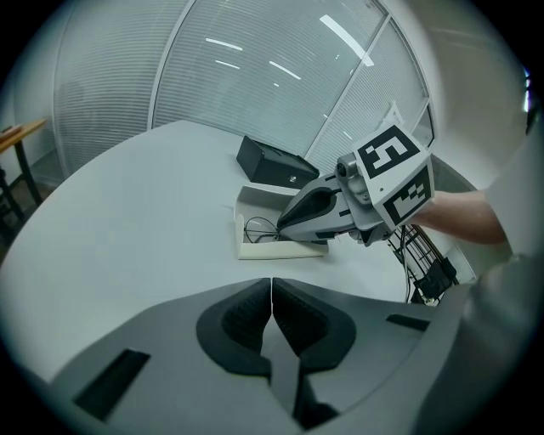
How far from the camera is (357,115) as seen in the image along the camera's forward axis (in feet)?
2.559

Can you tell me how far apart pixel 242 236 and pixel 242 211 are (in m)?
0.064

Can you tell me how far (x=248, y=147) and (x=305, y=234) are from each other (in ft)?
0.960

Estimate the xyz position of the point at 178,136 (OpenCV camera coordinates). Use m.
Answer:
(-0.341, -0.294, 0.361)

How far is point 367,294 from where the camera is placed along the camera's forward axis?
205 mm

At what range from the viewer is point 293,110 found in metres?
0.699

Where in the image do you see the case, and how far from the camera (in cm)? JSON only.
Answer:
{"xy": [280, 251], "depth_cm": 17.2}

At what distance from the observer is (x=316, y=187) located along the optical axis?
0.188 meters

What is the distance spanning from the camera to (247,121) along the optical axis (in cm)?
69.7

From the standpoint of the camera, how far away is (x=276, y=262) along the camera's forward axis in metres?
0.180

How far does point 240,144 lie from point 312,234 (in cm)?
59.1

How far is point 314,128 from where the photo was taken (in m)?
0.817

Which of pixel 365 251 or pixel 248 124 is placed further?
pixel 248 124

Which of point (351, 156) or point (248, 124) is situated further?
point (248, 124)

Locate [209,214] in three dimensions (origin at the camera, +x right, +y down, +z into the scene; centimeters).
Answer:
(-9.9, -0.4, 18.9)

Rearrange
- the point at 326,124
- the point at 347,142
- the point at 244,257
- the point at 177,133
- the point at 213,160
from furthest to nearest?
the point at 347,142 > the point at 326,124 > the point at 177,133 > the point at 213,160 > the point at 244,257

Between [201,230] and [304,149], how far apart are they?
99.6cm

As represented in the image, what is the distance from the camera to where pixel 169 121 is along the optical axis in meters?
0.544

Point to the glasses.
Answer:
(257, 227)
